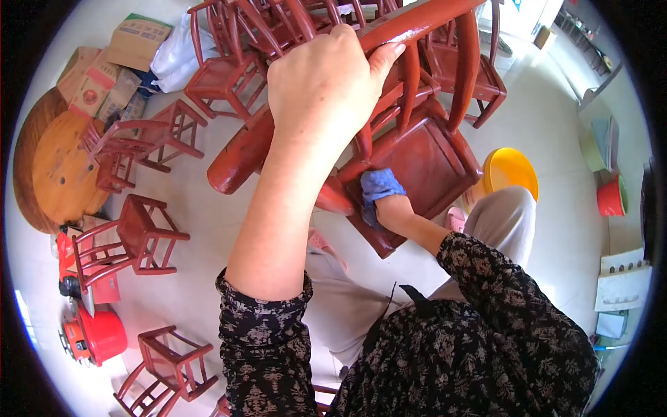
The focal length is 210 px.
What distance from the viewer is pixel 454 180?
1.635ft

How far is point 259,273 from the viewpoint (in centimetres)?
15.1

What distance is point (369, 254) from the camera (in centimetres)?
86.7

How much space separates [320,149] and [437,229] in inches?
12.90

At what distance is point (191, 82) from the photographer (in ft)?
2.633

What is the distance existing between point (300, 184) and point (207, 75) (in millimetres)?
1209

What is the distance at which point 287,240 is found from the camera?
5.92 inches

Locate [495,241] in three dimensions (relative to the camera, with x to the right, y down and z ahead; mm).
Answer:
(353, 67, 359)

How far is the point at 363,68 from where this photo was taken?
123mm

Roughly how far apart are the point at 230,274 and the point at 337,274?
36.3 cm

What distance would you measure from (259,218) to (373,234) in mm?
436

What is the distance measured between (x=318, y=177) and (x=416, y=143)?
0.435m

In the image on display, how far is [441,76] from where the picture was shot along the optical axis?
58.5 cm

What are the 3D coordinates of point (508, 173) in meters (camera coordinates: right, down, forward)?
(0.602, -0.126, 0.535)

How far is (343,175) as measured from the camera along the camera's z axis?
50.3 centimetres

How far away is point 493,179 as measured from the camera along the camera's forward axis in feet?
1.814

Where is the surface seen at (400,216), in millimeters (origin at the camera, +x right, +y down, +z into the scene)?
(140, 12, 423)
